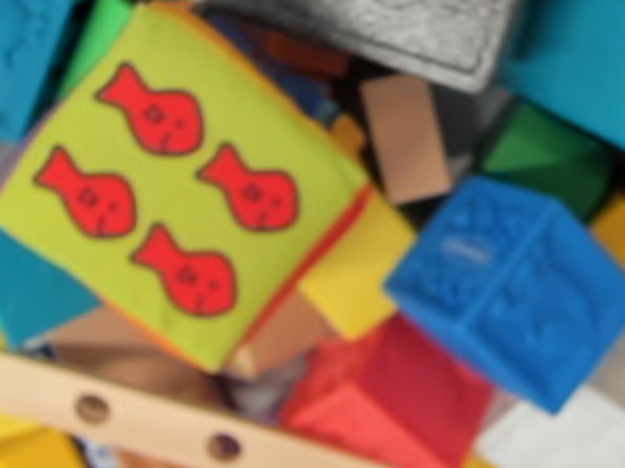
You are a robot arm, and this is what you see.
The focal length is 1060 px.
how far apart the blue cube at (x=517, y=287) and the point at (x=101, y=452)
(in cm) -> 20.8
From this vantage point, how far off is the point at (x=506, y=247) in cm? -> 33.5
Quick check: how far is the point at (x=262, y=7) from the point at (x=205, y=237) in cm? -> 8.5
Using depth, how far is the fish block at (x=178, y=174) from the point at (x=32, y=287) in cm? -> 11.9
